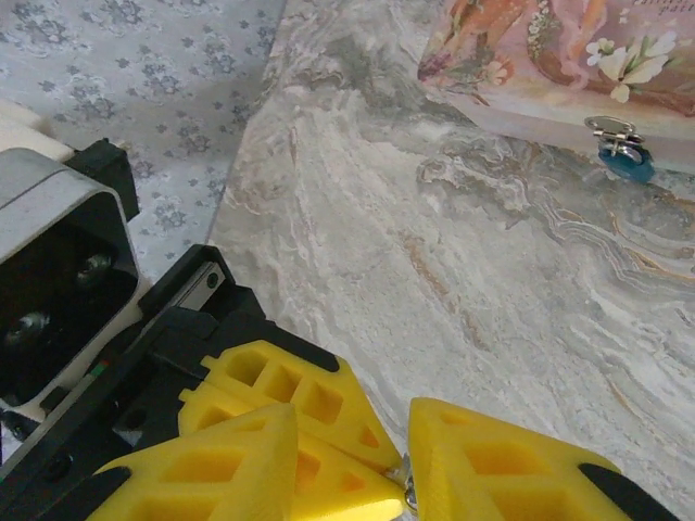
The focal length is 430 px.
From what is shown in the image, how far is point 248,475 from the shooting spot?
62mm

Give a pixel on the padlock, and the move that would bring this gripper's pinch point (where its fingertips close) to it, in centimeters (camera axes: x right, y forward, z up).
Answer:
(624, 163), offset (14.7, 13.2, 8.8)

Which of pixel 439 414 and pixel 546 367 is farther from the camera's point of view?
pixel 546 367

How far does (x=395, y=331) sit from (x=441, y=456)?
296mm

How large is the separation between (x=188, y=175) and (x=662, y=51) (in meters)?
0.57

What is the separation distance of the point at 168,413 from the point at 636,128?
22.3 centimetres

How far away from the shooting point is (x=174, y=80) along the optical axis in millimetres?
556

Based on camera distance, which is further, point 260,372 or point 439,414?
point 260,372

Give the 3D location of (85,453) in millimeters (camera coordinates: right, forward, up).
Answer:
(-72, 114, -52)

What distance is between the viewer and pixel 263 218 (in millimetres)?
510

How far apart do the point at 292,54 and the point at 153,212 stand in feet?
0.95

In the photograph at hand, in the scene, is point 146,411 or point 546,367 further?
point 546,367

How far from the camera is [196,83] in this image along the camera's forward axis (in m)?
0.57

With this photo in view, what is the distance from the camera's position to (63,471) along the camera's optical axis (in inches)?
4.35

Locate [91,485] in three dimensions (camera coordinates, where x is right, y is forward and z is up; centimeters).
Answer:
(-3.7, 6.0, -3.2)

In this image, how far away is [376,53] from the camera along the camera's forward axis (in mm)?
421

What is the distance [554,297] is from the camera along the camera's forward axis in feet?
0.92

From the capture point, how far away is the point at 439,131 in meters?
0.36

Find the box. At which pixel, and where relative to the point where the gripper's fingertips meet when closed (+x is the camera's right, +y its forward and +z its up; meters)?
[521,50], offset (0.092, 0.134, 0.149)
